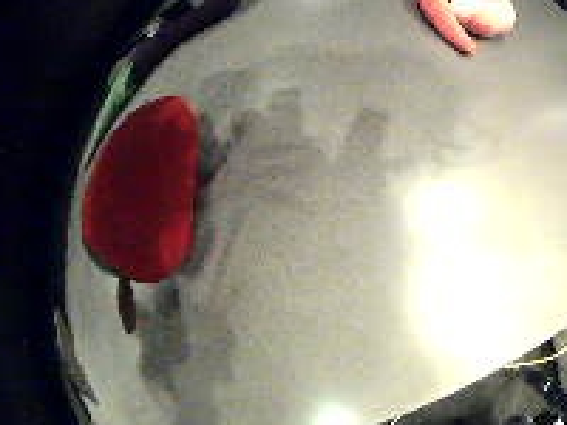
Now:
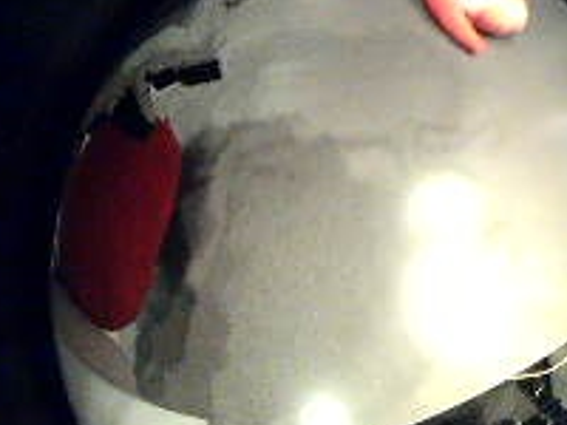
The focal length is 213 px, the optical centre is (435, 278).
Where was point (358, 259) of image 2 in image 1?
[368, 251]
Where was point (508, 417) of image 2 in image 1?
[519, 414]
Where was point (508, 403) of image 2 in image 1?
[518, 400]
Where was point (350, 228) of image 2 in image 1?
[359, 222]
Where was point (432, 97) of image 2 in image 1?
[428, 98]
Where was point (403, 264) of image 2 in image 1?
[411, 255]
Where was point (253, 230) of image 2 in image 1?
[267, 228]
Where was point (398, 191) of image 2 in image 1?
[402, 186]
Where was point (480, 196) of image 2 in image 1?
[479, 189]
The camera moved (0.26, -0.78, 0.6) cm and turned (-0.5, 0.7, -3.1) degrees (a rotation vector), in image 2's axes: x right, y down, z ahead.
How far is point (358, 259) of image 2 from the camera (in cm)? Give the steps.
In image 1: (368, 251)
Lens distortion: small
Without the rotation = (368, 251) rotated by (0.5, -0.7, 3.1) degrees = (367, 245)
Parallax in y = 245 - 259 = -14 px
Pixels from centre = 245 - 278 = -33 px
Depth = (focal length × move down - pixels from centre × move ahead) / parallax = (213 × (-0.78) - (-33) × 0.6) / (-14) = (-166.14 - (-19.8)) / (-14) = -146.34 / (-14) = 10.5 cm
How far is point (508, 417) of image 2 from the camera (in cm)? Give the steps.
In image 1: (519, 414)
Lens distortion: too large to triangulate
Depth by eye ≈ 117.5 cm
